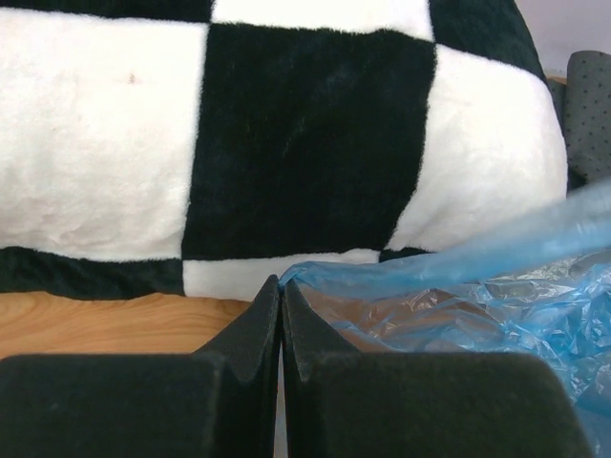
Is the surface at (406, 78) or the surface at (214, 112) the nearer one?
[A] the surface at (406, 78) [B] the surface at (214, 112)
B
Depth estimate for the surface at (112, 22), please.
[A] 10.1 centimeters [B] 21.7 centimeters
B
What distance is the surface at (609, 68) from the camera at?
[A] 98.5 centimeters [B] 56.7 centimeters
B
Where along the depth axis is the surface at (319, 121), counting from the camera?
[A] 6.2 centimeters [B] 12.4 centimeters [C] 24.8 centimeters
C
I need to know: is the surface at (16, 161) over 10 centimeters from the camera?
[A] Yes [B] No
A
What's the z-distance of the surface at (382, 208) from the camera?
[A] 28.5 centimeters [B] 49.0 centimeters
A
What distance separates the surface at (609, 68) from the surface at (214, 112)?
[A] 58.5 centimeters [B] 28.3 centimeters
A
What's the 3D distance the surface at (16, 161) to the surface at (319, 121)?
[A] 10.8 centimeters [B] 16.7 centimeters
B
